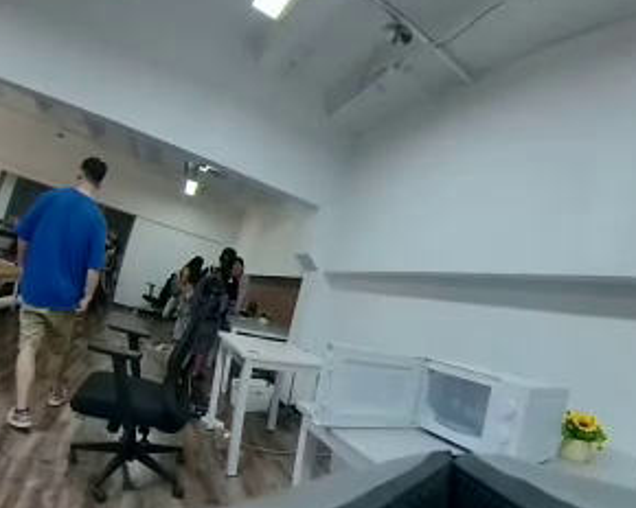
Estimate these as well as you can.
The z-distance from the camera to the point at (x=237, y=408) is 6 feet.
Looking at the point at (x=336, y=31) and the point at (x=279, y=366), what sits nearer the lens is the point at (x=279, y=366).
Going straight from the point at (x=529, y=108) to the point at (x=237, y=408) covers 8 feet.
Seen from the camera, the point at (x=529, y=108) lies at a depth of 6 feet.
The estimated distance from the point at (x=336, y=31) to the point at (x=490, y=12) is 4 feet.
